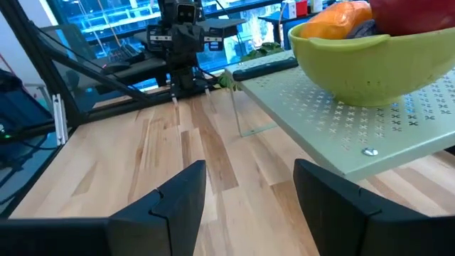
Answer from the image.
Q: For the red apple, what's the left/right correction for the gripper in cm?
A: right by 10.9
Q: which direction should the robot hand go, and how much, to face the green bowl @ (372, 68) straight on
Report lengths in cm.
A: right by 8.9 and up by 3.8
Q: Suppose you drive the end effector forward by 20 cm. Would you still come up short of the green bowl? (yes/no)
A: No.
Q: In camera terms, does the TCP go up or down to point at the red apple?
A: up
